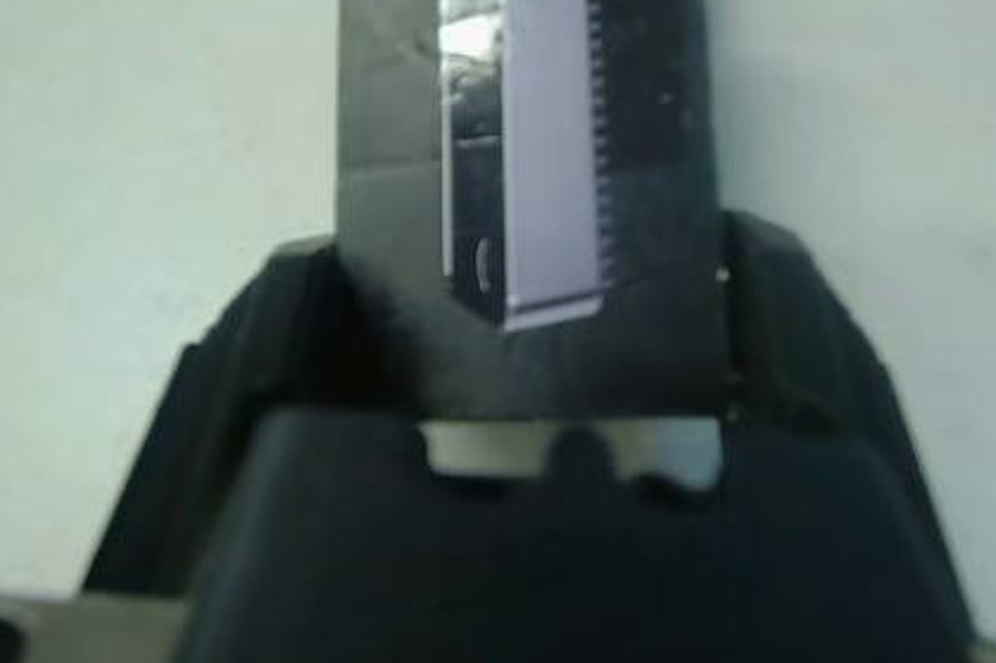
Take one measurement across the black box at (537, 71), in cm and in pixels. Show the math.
True size ≈ 5.2 cm
Edges: (341, 82), (705, 63)
Apparent size = √((705 − 341)² + (82 − 63)²) = 364 px
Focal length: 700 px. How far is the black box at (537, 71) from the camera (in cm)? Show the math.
Distance = focal length × true size ÷ apparent size = 700 × 5.2 ÷ 364 = 10.0 cm
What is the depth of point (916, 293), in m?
0.13
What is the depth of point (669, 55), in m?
0.10
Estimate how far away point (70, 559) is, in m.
0.12
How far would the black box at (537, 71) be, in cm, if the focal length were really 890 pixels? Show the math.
Distance = focal length × true size ÷ apparent size = 890 × 5.2 ÷ 364 = 12.7 cm
